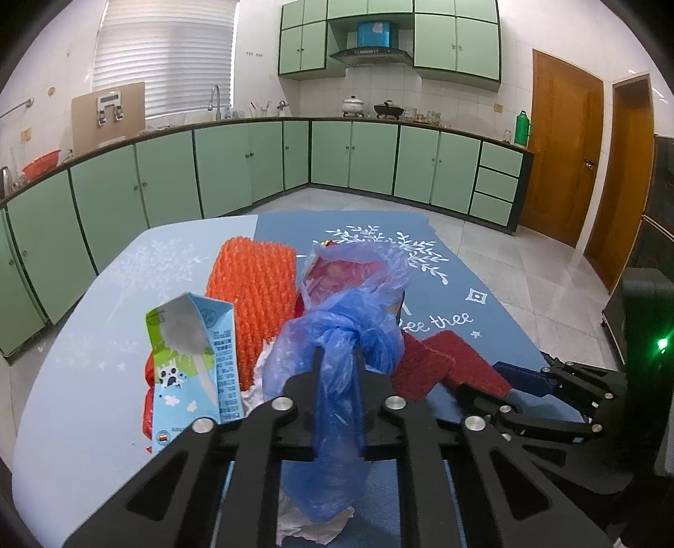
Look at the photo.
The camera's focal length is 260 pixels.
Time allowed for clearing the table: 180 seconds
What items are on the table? A milk carton, a blue plastic bag, an orange textured item, dark red cloth and crumpled white material.
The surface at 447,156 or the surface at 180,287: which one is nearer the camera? surface at 180,287
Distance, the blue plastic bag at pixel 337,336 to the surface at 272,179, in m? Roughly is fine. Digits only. 2.3
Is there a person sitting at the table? No, nobody is sitting at the table.
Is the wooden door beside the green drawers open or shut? The wooden door is shut.
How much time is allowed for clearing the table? 180 seconds
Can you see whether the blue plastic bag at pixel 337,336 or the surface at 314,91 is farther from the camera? surface at 314,91
